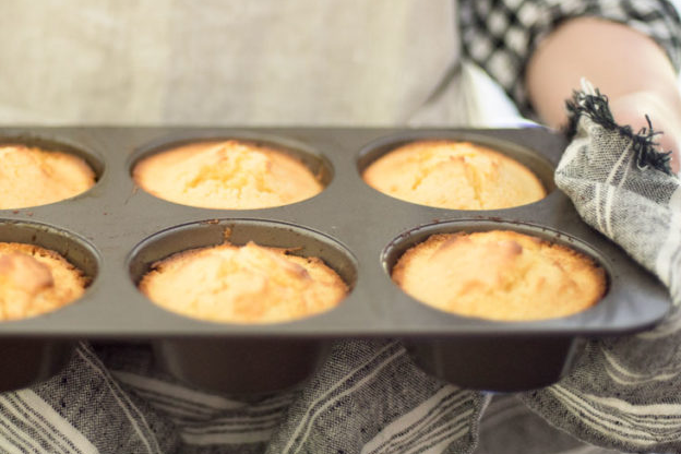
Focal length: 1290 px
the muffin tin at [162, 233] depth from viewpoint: 527 mm.
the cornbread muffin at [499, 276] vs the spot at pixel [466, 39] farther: The spot at pixel [466, 39].
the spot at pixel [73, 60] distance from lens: 667 mm.
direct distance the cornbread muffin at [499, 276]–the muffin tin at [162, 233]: 136 mm.
